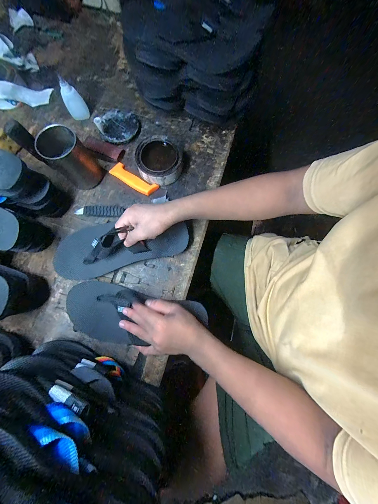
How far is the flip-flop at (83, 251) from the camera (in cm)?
40.6
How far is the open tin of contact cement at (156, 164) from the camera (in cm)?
44.7
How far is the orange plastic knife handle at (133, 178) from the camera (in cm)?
45.1
